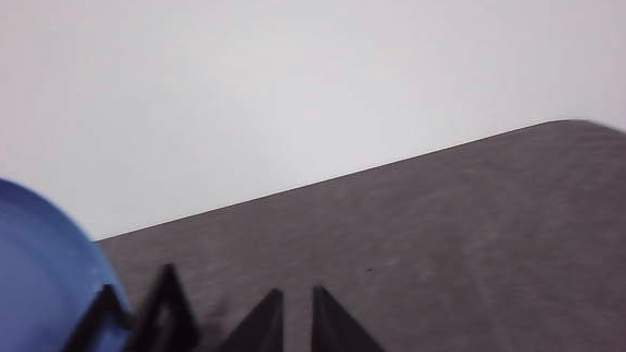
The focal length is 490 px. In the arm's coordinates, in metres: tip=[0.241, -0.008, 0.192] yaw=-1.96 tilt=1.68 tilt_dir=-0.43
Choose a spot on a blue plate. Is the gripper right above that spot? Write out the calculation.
Blue plate: pixel (2, 298)
Where the gripper would land: below the picture
Offset right in the picture ~ -0.236 m
Offset up in the picture ~ 0.219 m
Picture right, in the arm's axes = (cos(yaw), sin(yaw)) = (cos(-1.96), sin(-1.96)) = (-0.379, -0.925)
Picture up, in the arm's axes = (-sin(yaw), cos(yaw)) = (0.925, -0.379)
Move = offset right * picture right + offset up * picture up = -0.236 * (-0.379, -0.925) + 0.219 * (0.925, -0.379) = (0.292, 0.135) m
Target = tip + move = (0.241, -0.008) + (0.292, 0.135) = (0.533, 0.127) m
Distance to move = sqrt(0.292**2 + 0.135**2) = 0.322 m
Lined up (within 0.02 m)? 0.322 >= 0.02, so no
